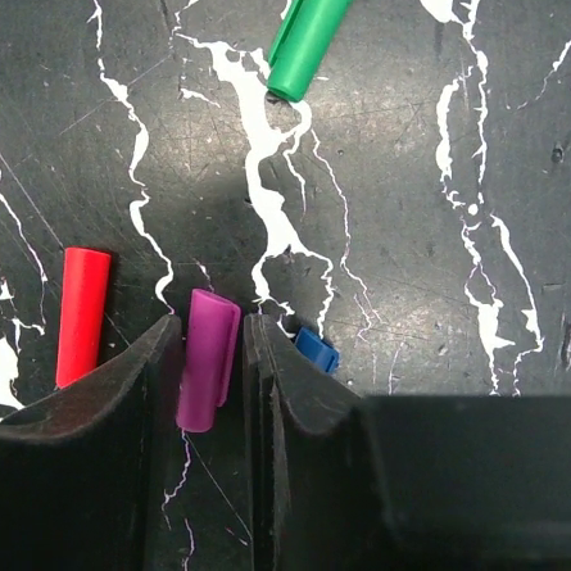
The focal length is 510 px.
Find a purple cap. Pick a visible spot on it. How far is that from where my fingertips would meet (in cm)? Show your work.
Where the fingertips would meet: at (210, 324), depth ≈ 14.9 cm
Purple cap: at (213, 315), depth ≈ 14.5 cm
Forward = object depth - fingertip depth = 14.5 - 14.9 = -0.4 cm
Right of the fingertips ≈ 0.1 cm
Down from the fingertips ≈ -0.3 cm
Total distance = sqrt(forward^2 + right^2 + down^2) = sqrt((-0.4)^2 + 0.1^2 + (-0.3)^2) = 0.5 cm
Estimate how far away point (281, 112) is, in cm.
14.3
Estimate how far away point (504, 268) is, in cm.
14.8
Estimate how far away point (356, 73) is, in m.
0.141
